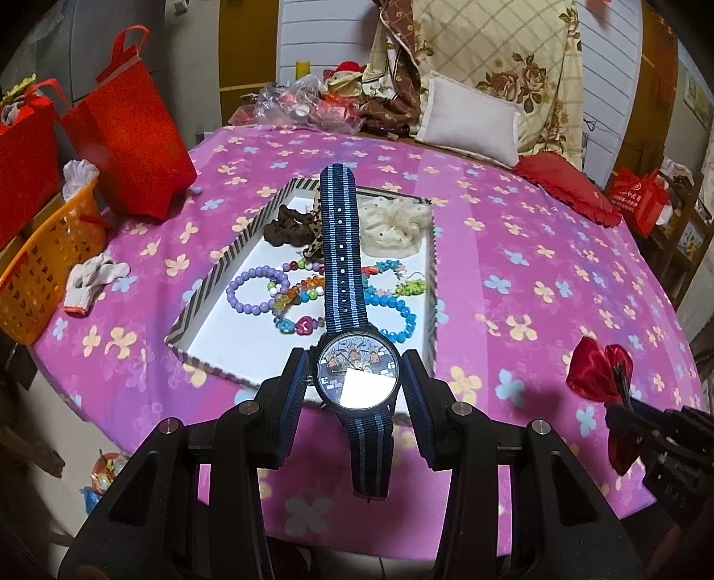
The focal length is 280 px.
Give the depth of the surface at (462, 248) relative to the camera. I need it in millimeters. Leave out the unit.
378
Give the depth of the surface at (264, 297) relative to the camera. I need it in millimeters. Leave out the unit.
281
does the camera sit more than 40 mm from the surface at (494, 428)
(yes/no)
Yes.
Note to self: check how much farther the surface at (544, 258) is from the camera than the surface at (408, 370). I need it in millimeters. Leave out the unit.
285
How far back from the lens is the surface at (460, 217)? I need it in millimeters. Leave out the unit.
443
